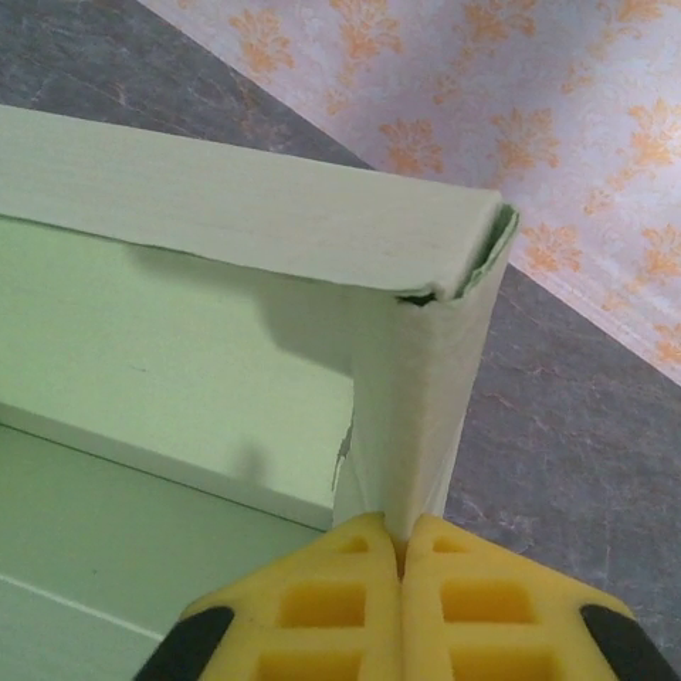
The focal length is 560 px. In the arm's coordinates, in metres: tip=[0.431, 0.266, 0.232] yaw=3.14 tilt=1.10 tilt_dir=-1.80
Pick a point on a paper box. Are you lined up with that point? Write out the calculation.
Paper box: at (175, 334)
Where the gripper would land if lowered straight down: (217, 650)
Offset right in the picture: about -0.045 m
Offset up in the picture: about 0.053 m
Picture right, in the arm's axes = (cos(yaw), sin(yaw)) = (cos(3.14), sin(3.14)) = (-1.000, 0.002)
Picture up, in the arm's axes = (-sin(yaw), cos(yaw)) = (-0.002, -1.000)
Move = offset right * picture right + offset up * picture up = -0.045 * (-1.000, 0.002) + 0.053 * (-0.002, -1.000) = (0.045, -0.053) m
Target = tip + move = (0.431, 0.266) + (0.045, -0.053) = (0.476, 0.213) m
Length of the move = sqrt(0.045^2 + (-0.053)^2) = 0.070 m
Lined up (within 0.02 m)? 0.070 >= 0.02, so no
